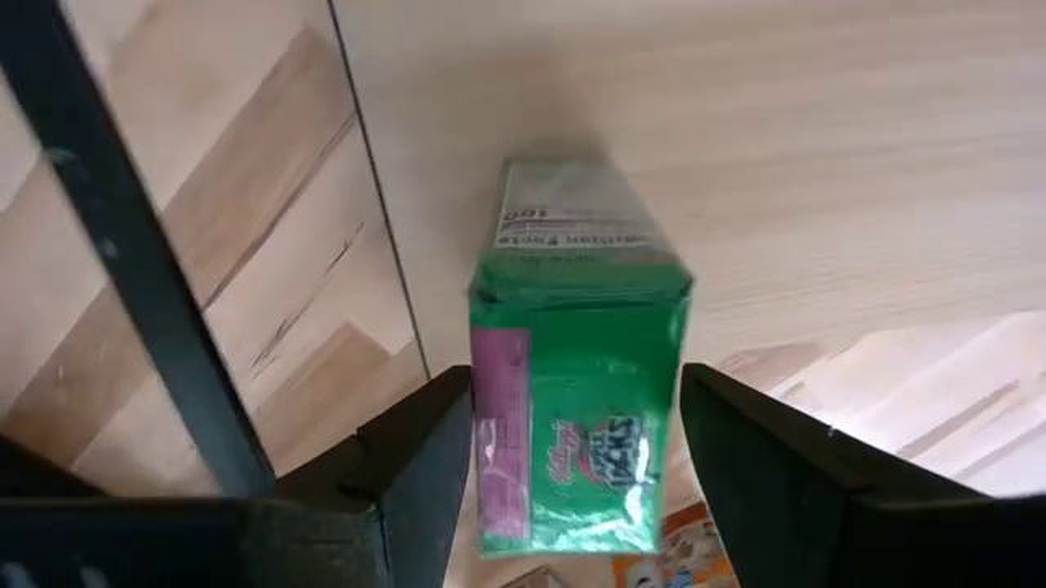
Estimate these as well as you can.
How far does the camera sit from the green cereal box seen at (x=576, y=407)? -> About 10.3 cm.
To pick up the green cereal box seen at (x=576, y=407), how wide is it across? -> About 3.9 cm.
